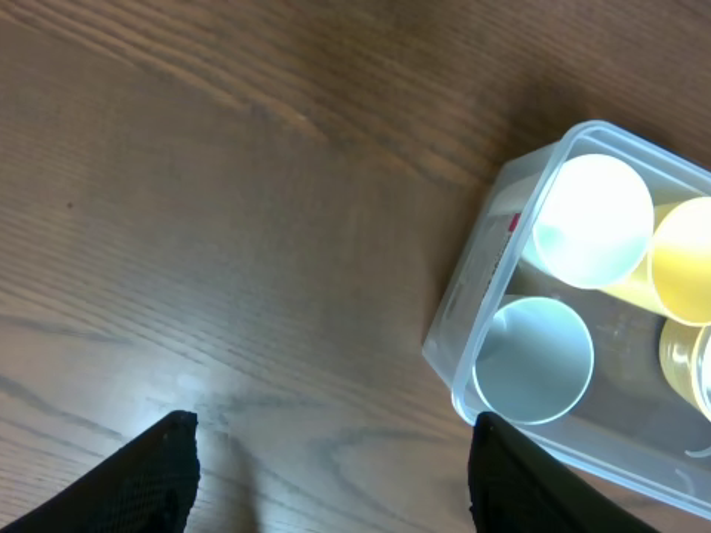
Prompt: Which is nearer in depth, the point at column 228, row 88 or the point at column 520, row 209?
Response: point at column 520, row 209

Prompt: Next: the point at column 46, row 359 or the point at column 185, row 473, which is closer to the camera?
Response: point at column 185, row 473

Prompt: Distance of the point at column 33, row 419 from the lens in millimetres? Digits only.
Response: 325

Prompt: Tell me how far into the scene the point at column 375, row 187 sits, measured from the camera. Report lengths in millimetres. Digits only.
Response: 352

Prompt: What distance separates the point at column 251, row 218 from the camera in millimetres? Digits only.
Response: 339

